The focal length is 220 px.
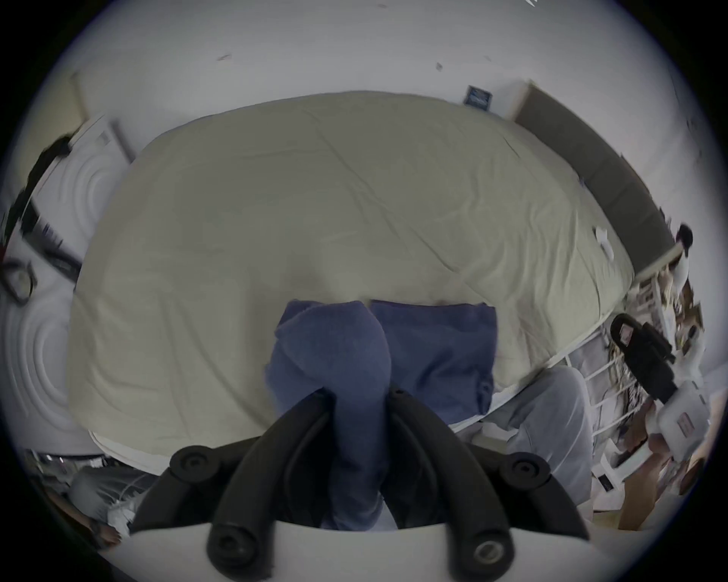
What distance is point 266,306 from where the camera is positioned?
0.269 meters

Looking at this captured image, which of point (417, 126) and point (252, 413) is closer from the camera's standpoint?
point (252, 413)

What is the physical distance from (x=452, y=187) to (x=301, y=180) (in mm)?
324

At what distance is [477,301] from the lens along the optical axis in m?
0.310

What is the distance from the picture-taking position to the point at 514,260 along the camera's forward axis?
36.2 centimetres

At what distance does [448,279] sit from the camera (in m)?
0.319

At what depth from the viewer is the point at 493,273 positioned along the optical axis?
339 mm

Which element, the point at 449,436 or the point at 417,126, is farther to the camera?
the point at 417,126

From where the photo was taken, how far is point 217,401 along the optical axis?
21.2 centimetres

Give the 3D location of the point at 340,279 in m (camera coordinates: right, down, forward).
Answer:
(-0.033, -0.017, 0.297)

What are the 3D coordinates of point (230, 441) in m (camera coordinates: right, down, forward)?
(-0.170, 0.190, 0.194)

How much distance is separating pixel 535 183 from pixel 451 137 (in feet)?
1.107

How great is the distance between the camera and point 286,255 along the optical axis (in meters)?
0.302

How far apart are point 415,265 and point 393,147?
35.2 cm

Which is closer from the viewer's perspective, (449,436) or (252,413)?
(449,436)

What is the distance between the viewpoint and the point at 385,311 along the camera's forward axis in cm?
26.4

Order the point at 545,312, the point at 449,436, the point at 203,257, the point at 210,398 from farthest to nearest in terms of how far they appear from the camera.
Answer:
the point at 545,312 > the point at 203,257 > the point at 210,398 > the point at 449,436

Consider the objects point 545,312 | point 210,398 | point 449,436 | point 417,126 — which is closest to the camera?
point 449,436

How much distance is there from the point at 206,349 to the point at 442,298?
0.345 meters

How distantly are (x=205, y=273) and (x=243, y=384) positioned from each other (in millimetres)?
181

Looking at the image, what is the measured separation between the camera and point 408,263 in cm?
32.1

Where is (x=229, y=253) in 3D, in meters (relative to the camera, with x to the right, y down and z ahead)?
(-0.213, -0.060, 0.293)

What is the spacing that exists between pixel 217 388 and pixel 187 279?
18.0cm
